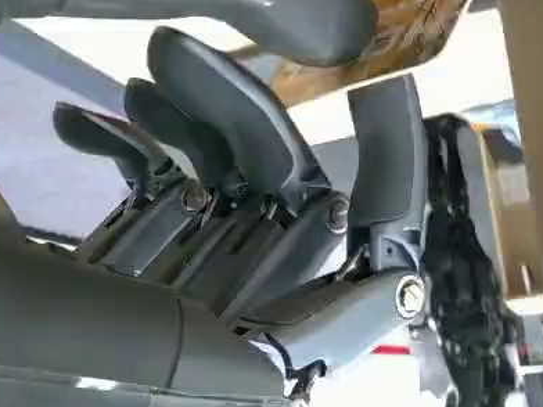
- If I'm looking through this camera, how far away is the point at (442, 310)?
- 2.01 m
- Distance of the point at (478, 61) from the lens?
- 0.47 m
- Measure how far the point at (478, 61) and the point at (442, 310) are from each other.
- 1.67 m
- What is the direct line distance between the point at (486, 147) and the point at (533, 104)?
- 2.66 m
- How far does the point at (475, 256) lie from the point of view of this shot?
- 2.17 m
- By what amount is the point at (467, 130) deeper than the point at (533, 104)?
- 2.36 m
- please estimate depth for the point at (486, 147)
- 2.76 m
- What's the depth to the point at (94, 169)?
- 2.95 m
